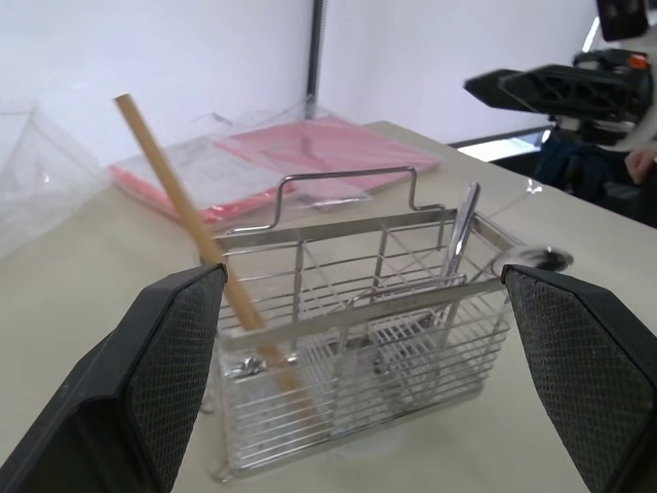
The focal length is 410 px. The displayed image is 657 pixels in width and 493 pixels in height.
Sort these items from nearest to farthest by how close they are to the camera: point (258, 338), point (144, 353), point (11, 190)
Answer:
1. point (144, 353)
2. point (258, 338)
3. point (11, 190)

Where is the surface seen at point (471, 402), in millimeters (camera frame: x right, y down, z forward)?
(114, 124, 323)

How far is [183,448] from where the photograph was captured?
0.237 ft

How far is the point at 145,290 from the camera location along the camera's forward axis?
7.7cm

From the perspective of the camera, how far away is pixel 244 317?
249 mm

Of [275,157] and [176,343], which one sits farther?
[275,157]

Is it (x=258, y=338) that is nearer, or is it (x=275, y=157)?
(x=258, y=338)

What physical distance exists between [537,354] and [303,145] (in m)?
0.656

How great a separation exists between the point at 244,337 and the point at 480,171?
66.2cm

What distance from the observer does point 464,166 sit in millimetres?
752

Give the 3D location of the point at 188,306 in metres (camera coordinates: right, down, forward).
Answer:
(-0.027, 0.011, 0.077)

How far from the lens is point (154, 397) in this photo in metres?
0.063

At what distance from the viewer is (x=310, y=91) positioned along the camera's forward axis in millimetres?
995

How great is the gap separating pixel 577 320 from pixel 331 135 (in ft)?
2.387

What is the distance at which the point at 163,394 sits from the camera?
66 millimetres

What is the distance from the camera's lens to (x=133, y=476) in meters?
0.061

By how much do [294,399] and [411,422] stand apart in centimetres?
9.8

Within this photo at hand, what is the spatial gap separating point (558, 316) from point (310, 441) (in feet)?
0.807

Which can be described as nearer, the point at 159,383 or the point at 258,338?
the point at 159,383

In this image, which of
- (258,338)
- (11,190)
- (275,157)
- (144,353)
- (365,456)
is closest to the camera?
(144,353)

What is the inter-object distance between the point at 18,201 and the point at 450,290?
46.5cm

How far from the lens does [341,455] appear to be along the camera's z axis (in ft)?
0.923

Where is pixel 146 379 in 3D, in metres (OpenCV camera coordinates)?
(-0.028, 0.020, 0.061)
